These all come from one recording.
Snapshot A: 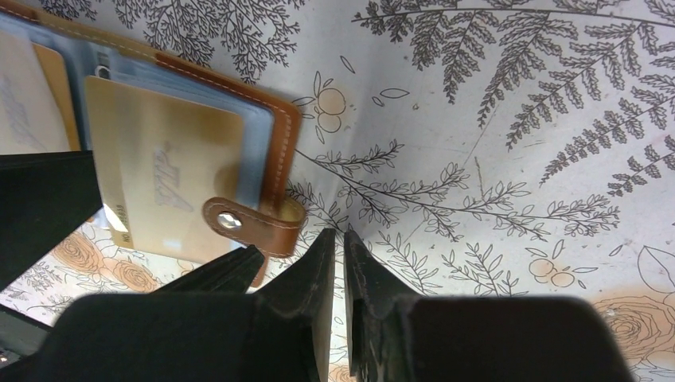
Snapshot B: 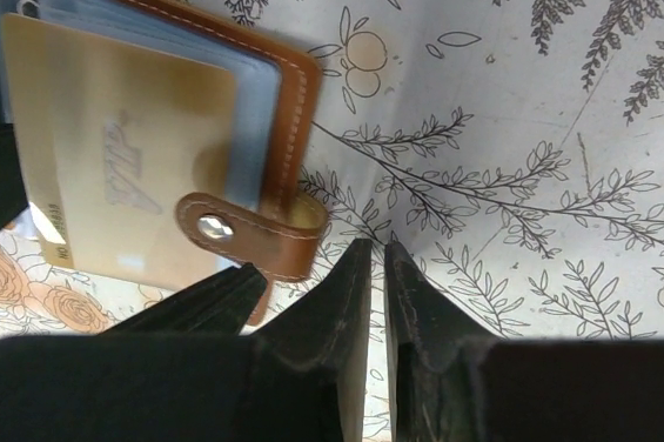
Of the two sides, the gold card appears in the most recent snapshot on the left.
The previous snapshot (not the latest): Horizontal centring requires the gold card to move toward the right.
